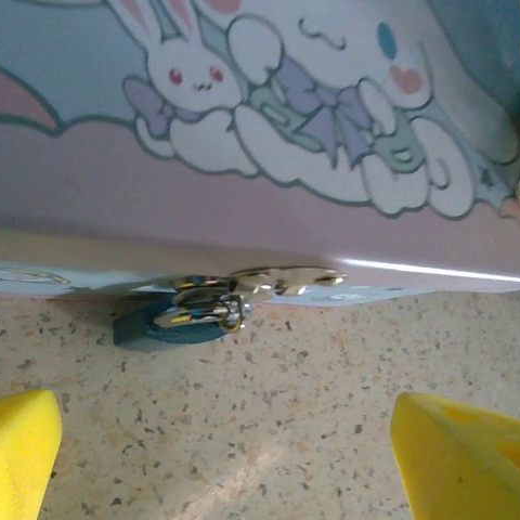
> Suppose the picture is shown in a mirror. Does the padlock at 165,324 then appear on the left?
no
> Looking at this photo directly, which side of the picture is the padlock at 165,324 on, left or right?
left
